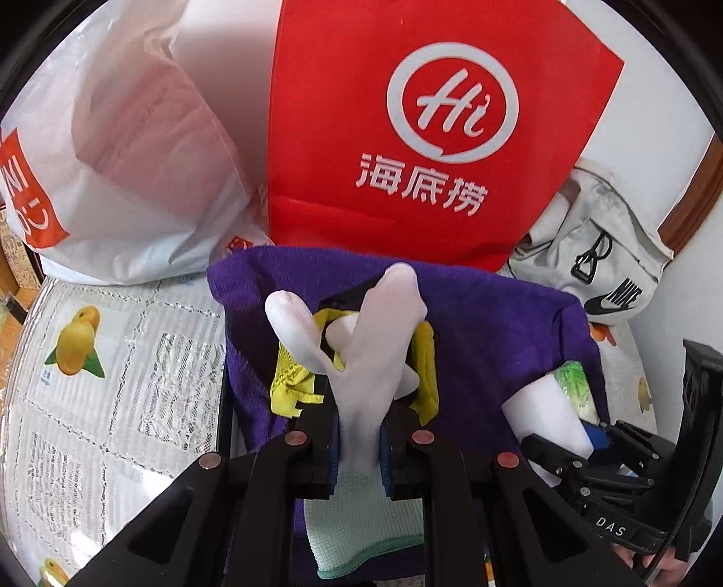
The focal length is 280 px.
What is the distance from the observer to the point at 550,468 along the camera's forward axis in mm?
125

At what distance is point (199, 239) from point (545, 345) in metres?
0.325

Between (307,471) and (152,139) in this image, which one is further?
(152,139)

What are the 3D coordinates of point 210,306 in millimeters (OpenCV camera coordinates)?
(-112, -6, 192)

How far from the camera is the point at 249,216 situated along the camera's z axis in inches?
8.51

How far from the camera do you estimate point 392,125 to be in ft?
0.468

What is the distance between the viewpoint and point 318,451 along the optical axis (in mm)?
74

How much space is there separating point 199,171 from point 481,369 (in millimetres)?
258

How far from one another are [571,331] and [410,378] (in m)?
0.212

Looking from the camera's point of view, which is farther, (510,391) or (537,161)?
(510,391)

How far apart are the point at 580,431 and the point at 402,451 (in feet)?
0.588

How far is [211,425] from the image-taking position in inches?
5.83

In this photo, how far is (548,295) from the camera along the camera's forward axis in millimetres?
238

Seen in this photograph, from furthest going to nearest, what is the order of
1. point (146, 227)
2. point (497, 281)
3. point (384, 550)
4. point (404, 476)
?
point (497, 281) → point (146, 227) → point (384, 550) → point (404, 476)

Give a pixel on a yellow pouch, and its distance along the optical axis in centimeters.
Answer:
[294,384], 15.2 centimeters

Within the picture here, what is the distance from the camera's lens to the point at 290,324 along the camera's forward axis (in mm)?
127

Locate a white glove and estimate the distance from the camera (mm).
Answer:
[361, 361], 108 mm

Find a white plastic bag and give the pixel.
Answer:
[126,149]

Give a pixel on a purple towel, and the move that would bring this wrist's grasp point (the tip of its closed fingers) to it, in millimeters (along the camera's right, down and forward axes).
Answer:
[488,342], offset (116, -9, 94)

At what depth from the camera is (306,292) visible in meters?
0.196

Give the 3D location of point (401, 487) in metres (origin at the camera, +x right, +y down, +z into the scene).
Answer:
(0.012, 0.048, 0.065)

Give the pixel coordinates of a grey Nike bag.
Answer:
[606,253]

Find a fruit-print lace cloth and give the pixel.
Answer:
[104,384]
